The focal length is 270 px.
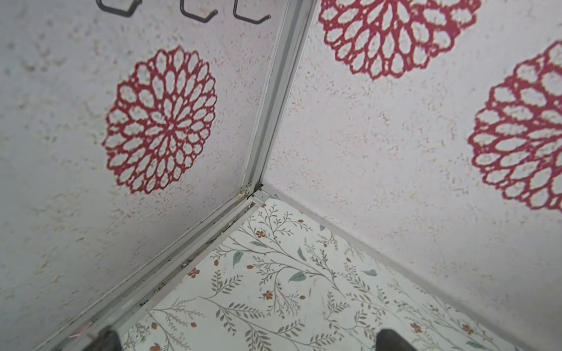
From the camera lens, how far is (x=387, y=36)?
417 millimetres

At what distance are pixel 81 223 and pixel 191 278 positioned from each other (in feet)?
0.485

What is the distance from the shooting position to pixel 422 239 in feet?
1.621

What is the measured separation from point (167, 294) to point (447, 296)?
18.18 inches

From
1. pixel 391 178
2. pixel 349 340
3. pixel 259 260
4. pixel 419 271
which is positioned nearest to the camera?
pixel 349 340

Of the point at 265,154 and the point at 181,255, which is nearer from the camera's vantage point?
the point at 181,255

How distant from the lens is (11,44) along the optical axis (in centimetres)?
15.2

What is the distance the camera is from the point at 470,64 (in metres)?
0.390

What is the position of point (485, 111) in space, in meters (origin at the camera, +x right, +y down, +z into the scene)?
(0.272, -0.078, 0.400)

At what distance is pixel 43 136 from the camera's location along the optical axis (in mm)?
190

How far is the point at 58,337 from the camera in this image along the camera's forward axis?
0.271 m

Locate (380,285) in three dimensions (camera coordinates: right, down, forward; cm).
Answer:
(15.6, 16.7, 44.4)

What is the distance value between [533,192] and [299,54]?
15.14 inches

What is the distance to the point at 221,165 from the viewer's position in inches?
18.34

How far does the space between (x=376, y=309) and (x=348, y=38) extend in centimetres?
38.4

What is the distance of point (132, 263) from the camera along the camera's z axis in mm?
353

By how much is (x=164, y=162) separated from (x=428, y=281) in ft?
1.602

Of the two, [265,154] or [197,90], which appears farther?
[265,154]

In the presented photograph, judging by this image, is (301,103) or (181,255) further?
(301,103)

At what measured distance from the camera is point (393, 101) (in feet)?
1.448

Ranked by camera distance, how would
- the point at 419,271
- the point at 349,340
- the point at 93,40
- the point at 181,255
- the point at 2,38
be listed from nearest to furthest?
the point at 2,38
the point at 93,40
the point at 349,340
the point at 181,255
the point at 419,271

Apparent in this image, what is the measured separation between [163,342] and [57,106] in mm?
239

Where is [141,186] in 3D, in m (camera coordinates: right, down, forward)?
(-0.171, 0.013, 0.311)
